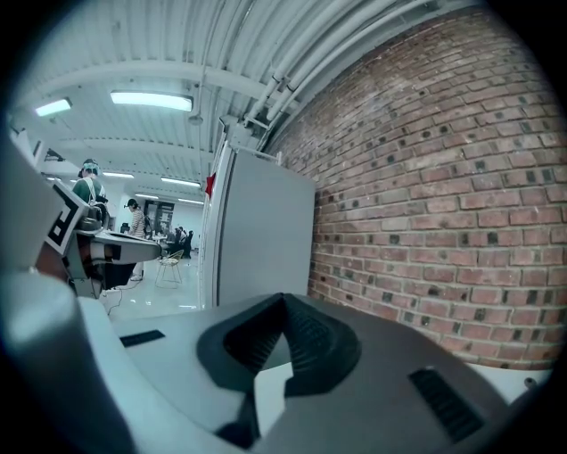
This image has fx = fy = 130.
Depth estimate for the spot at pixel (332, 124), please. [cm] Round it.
About 80 centimetres from the camera.
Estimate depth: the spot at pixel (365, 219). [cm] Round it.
About 57 centimetres.
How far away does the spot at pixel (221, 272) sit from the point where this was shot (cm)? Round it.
Approximately 51 centimetres.
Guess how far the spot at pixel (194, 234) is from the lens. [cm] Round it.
434 centimetres or so.
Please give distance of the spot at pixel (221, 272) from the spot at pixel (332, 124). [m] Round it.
Around 1.15 metres, point to point.
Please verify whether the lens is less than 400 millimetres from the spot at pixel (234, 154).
no
